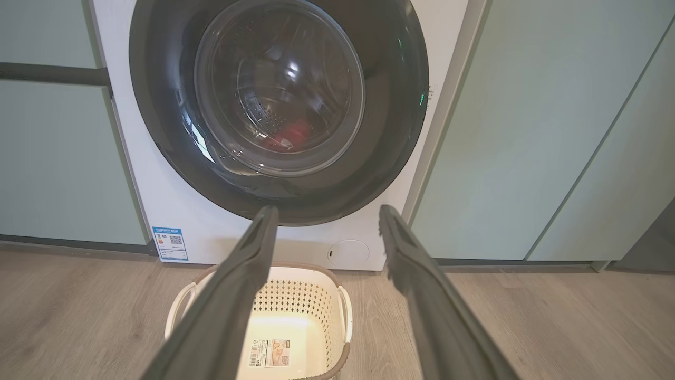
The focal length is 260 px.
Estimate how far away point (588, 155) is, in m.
0.62
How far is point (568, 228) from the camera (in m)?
0.74
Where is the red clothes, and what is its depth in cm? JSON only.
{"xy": [287, 134], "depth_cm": 53.1}
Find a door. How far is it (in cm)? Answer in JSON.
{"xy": [390, 105], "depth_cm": 46.1}
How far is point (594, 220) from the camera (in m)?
0.74
